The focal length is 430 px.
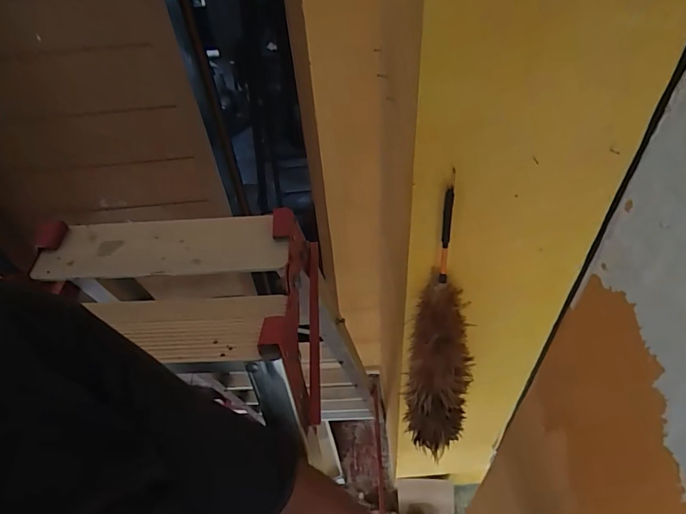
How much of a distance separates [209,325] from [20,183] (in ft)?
5.923

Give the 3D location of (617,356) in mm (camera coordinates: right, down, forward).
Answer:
(217, 79, 341)

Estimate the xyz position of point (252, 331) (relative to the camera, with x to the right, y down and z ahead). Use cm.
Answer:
(-8.7, 7.1, 41.2)

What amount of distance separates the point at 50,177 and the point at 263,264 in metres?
1.681

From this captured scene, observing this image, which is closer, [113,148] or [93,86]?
[93,86]

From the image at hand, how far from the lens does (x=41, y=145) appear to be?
165.6 centimetres

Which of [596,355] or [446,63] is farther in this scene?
[446,63]

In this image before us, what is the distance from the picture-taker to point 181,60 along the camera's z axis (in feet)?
4.295

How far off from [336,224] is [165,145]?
73.0 cm

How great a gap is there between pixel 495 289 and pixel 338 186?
93.1 centimetres

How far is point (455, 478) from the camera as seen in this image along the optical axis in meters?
1.930

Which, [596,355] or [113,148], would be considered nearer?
[596,355]

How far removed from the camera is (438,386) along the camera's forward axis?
1116mm

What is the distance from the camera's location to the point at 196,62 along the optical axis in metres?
1.289

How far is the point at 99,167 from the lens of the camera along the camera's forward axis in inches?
65.66

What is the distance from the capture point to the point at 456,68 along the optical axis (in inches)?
26.50

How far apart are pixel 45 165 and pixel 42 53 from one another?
45.6 centimetres

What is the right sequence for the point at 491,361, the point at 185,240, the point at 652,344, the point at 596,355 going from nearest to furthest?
the point at 652,344 → the point at 596,355 → the point at 185,240 → the point at 491,361

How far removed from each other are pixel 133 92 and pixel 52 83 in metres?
0.320

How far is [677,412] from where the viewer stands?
24.3cm

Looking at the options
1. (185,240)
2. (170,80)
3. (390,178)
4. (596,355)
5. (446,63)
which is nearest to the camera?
(596,355)

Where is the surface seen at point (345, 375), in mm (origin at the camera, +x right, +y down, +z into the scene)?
(9, 338, 1226)

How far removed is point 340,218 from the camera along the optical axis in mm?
1826
